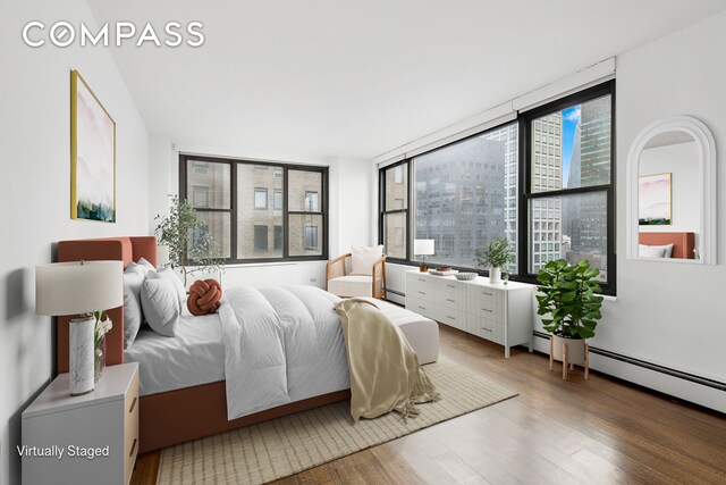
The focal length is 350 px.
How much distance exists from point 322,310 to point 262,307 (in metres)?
0.42

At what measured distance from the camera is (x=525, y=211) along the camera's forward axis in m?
3.86

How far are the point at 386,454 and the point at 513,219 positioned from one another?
3.01 m

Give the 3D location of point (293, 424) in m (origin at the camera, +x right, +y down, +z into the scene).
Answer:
(-0.45, 1.17, 2.27)

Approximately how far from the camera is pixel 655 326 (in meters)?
2.69

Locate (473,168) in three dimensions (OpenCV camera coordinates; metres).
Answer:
(1.47, -0.98, 4.69)

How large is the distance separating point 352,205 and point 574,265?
4.03 metres

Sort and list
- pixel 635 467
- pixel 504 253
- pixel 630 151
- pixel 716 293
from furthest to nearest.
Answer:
pixel 504 253
pixel 630 151
pixel 716 293
pixel 635 467

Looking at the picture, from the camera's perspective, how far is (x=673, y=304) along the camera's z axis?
8.52 ft

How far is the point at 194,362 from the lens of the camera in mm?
2045

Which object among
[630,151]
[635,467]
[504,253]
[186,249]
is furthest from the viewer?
[186,249]

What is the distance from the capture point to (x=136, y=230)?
411 cm

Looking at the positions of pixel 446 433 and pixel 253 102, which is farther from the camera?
pixel 253 102

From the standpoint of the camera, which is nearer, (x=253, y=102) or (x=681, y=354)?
(x=681, y=354)

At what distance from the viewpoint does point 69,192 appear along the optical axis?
2004mm

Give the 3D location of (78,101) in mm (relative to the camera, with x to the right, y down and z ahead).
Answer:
(-1693, -838, 2098)

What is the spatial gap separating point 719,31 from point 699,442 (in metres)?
2.62

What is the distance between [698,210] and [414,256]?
3.78 meters

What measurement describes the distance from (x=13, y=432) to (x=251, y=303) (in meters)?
1.34

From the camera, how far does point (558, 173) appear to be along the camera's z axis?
11.7ft

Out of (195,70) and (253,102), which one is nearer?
(195,70)

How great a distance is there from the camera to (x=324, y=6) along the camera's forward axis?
7.43 ft

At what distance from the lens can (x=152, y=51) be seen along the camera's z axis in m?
2.79
